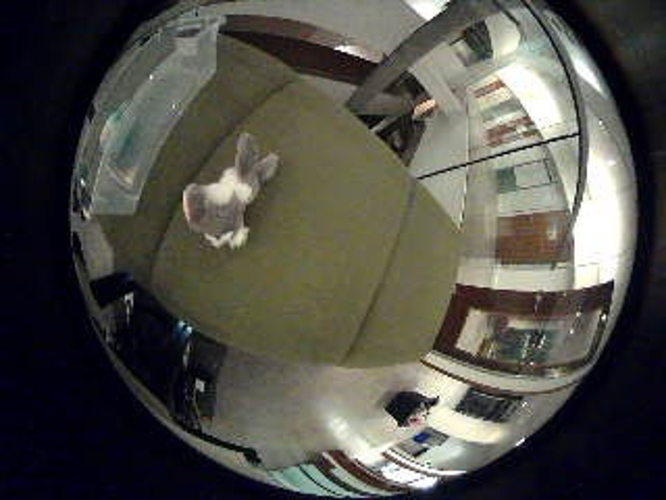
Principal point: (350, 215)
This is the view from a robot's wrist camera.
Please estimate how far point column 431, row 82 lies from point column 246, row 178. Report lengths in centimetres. 513.8
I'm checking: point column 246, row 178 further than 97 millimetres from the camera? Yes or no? Yes.
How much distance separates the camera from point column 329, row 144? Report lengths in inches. 16.0
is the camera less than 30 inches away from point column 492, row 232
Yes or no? No.
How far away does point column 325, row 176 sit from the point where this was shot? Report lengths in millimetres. 388
